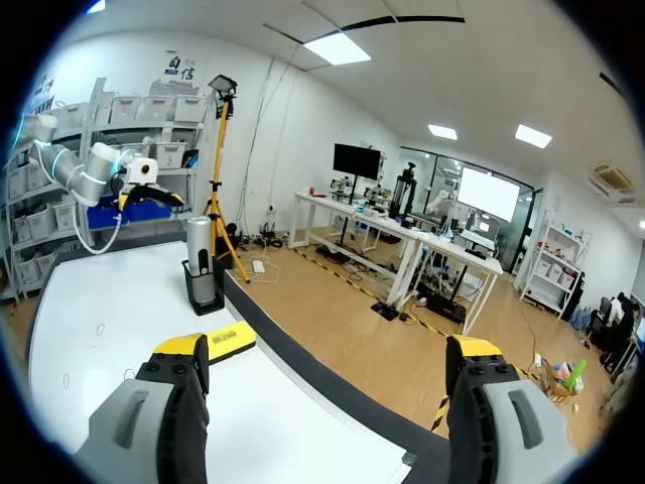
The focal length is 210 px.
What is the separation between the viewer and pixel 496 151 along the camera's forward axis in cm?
332.3

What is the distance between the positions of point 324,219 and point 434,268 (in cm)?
218.1

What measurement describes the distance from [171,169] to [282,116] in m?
1.820

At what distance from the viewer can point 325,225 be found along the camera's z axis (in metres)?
4.044

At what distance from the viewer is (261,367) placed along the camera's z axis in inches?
11.83

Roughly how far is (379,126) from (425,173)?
186.2 centimetres

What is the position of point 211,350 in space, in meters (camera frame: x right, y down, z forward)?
(-0.186, 0.165, 0.273)

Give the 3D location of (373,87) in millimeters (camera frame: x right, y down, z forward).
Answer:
(761, -2658, 2754)

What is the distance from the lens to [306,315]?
64.88 inches

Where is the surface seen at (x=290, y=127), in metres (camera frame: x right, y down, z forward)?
(-0.539, -1.738, 2.723)

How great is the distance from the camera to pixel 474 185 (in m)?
1.603

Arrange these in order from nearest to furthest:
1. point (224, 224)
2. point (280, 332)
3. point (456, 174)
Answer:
point (280, 332) → point (224, 224) → point (456, 174)

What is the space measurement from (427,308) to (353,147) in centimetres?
201.2

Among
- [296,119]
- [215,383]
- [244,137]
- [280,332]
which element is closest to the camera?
[215,383]

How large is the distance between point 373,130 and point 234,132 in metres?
3.229

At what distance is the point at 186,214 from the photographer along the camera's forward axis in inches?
65.17

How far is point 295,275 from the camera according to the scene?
86.18 inches

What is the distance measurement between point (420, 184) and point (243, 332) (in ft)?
19.504

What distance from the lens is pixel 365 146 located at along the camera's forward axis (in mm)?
4174

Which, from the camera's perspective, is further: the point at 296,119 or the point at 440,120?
the point at 440,120

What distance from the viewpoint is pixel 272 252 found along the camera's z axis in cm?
258.5

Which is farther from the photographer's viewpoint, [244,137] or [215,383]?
[244,137]

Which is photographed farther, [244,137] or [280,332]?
[244,137]
